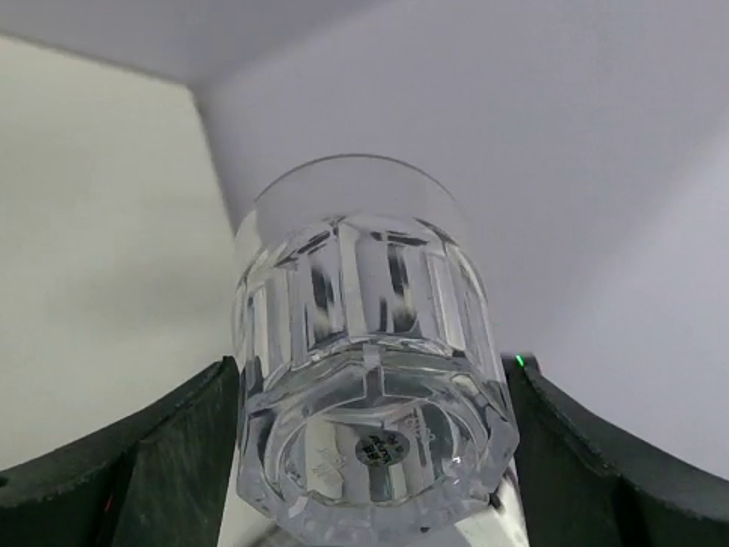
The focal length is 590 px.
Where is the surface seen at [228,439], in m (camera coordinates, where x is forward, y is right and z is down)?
(0.127, -0.029, 0.036)

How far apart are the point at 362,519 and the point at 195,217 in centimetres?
84.2

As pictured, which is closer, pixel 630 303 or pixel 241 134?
pixel 630 303

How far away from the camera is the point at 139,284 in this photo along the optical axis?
79.3 cm

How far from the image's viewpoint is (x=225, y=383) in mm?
130

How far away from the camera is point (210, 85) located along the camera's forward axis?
1.019 meters

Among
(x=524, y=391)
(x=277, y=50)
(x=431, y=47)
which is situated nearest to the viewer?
(x=524, y=391)

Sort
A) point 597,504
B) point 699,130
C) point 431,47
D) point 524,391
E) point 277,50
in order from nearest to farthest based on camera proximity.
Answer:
point 597,504 < point 524,391 < point 699,130 < point 431,47 < point 277,50

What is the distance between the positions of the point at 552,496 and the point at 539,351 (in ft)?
2.575

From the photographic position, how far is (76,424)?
0.658 m

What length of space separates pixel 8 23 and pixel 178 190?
287mm

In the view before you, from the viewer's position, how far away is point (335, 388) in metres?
0.129

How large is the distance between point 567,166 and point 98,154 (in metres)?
0.623

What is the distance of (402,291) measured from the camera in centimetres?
14.1

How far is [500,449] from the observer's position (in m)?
0.132

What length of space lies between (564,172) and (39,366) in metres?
0.685

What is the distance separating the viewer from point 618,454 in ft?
0.278

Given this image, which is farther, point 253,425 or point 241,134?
point 241,134

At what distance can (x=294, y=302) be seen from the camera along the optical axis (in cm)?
14.4

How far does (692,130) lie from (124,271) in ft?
2.463

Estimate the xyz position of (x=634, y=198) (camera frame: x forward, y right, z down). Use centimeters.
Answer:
(77.1, 36.2, -10.1)

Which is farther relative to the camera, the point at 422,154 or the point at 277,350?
the point at 422,154

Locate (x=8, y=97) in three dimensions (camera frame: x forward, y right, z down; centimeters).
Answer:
(70.1, -40.4, -19.9)
